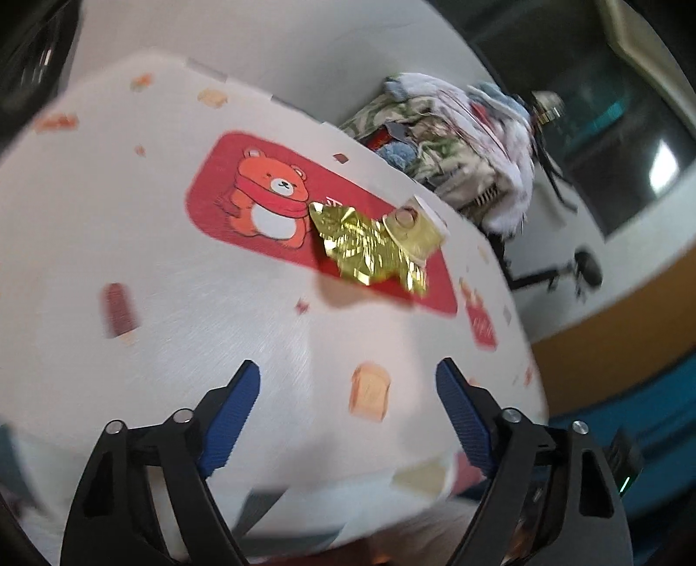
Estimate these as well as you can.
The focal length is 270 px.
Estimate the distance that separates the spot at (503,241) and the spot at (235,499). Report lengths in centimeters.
122.1 cm.

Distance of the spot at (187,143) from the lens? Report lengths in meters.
0.216 m.

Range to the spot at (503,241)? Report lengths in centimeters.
101.4 cm.

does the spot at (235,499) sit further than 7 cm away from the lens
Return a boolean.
True

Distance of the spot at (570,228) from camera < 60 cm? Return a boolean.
False

